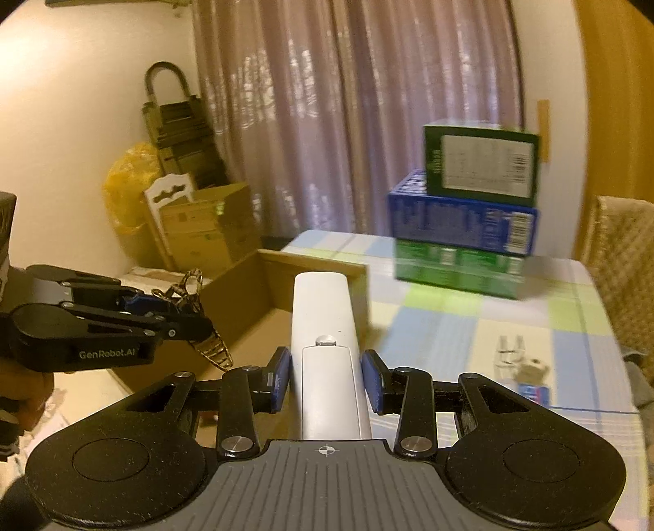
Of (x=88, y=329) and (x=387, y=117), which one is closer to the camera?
(x=88, y=329)

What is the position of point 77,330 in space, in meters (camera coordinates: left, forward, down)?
(0.121, 0.112, 0.024)

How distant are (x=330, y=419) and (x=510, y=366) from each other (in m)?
0.40

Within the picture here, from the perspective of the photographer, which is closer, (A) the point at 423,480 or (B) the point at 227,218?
(A) the point at 423,480

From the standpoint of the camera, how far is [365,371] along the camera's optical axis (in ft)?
0.39

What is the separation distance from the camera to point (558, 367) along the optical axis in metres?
0.36

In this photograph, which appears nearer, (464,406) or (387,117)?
(464,406)

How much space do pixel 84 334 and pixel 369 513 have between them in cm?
14.4

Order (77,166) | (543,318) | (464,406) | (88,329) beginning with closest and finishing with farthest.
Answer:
(464,406) → (88,329) → (543,318) → (77,166)

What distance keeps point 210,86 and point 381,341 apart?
79.11 inches

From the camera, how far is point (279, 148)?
1684 mm

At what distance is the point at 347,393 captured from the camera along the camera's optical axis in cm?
11.7

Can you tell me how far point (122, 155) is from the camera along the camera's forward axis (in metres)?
1.37

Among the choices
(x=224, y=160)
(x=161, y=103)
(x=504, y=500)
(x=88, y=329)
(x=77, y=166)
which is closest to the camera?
(x=504, y=500)

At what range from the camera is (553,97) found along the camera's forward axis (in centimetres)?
60.9

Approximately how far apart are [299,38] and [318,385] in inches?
69.71

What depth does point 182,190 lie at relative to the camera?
1497 millimetres

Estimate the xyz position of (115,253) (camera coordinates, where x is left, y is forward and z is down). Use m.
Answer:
(1.213, 1.466, -0.162)

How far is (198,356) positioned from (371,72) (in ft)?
4.73

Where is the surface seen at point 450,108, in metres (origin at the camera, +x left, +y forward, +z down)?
(-0.589, 1.189, -0.819)

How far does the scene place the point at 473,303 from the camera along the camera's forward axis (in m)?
0.53

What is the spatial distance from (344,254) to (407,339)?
1.088 feet

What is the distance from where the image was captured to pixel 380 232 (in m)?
1.70
